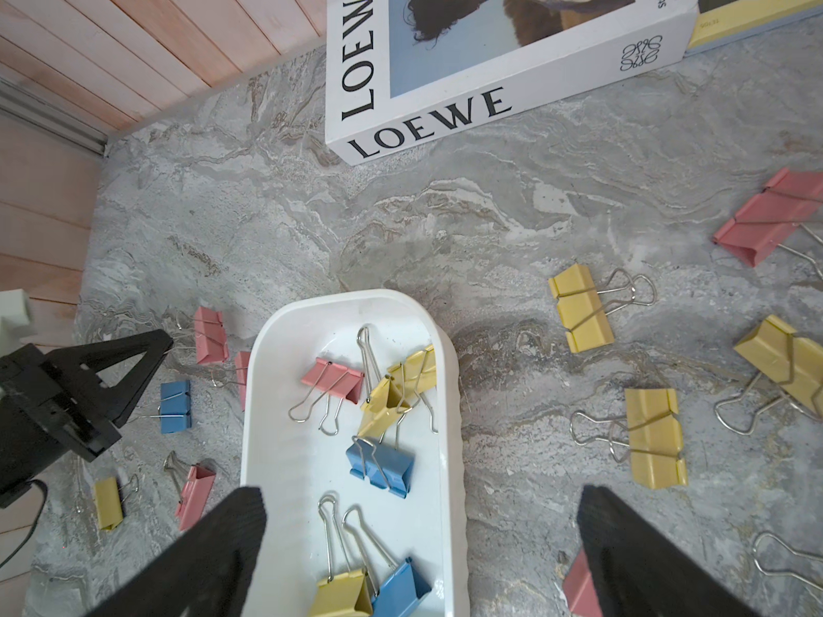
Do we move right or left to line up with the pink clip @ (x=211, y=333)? left
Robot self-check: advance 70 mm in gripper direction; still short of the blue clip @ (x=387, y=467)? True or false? true
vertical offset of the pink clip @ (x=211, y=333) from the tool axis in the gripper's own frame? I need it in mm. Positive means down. +98
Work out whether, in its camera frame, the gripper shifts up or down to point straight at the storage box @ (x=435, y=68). up
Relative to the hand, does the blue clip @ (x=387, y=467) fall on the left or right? left
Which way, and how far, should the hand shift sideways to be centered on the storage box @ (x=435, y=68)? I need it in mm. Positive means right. +7
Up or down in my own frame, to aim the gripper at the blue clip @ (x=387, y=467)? down
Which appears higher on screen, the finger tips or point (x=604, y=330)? point (x=604, y=330)
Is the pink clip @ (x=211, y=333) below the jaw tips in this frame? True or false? false
